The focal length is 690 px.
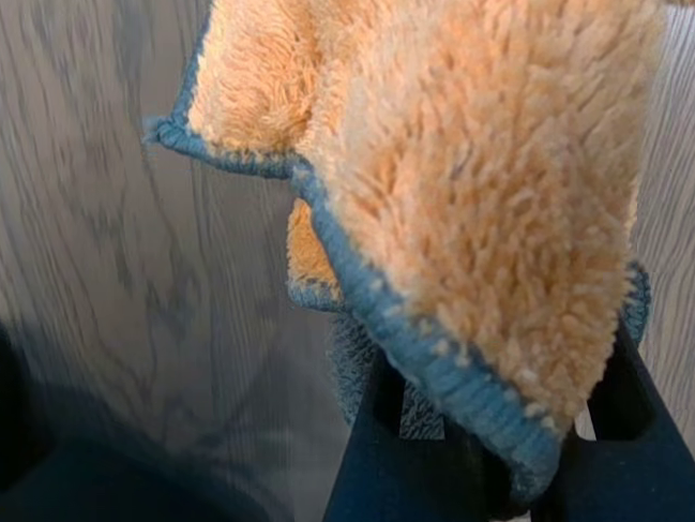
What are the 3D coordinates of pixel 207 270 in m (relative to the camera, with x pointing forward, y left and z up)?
(0.481, 0.093, -0.007)

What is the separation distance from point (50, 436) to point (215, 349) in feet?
0.548

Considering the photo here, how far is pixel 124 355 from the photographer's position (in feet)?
1.713

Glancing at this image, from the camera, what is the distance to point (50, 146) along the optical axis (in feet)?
1.512

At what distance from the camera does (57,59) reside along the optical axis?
1.428ft

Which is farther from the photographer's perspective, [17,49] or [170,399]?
[170,399]

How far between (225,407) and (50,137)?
0.730 feet

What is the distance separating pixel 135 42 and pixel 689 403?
434 millimetres

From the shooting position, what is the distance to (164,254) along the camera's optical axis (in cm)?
48.0

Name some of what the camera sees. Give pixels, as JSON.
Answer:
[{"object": "orange cloth", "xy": [476, 74]}]

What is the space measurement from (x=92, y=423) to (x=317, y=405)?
0.587 feet

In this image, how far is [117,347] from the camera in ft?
1.706

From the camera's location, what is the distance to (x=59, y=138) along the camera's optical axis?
45.8 centimetres

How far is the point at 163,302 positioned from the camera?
0.498 metres

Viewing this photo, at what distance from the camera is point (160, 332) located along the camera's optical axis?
0.509m

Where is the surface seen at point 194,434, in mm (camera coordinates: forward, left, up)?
(545, 115, -133)
